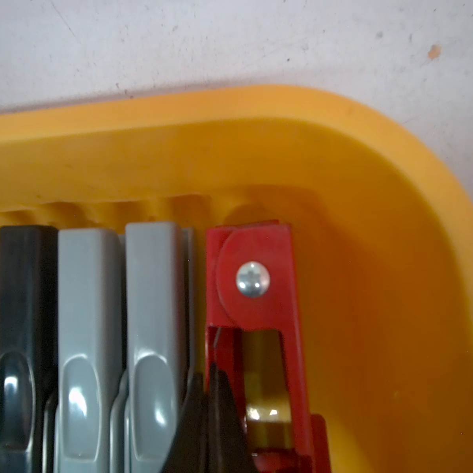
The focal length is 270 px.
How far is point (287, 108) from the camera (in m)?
0.067
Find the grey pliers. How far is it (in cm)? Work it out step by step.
Location: (153, 306)
Edge pixels: (128, 348), (186, 347)
Size in the image = √((186 - 128)² + (348 - 347)²) = 58 px
True size ≈ 2.4 cm
Distance from the camera = focal length × true size / size in the image = 270 × 2.4 / 58 = 11.2 cm
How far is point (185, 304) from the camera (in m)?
0.119
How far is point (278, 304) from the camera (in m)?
0.093
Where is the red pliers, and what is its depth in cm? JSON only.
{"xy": [256, 286], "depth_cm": 9.3}
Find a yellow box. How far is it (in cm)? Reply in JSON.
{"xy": [215, 119], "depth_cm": 7.0}
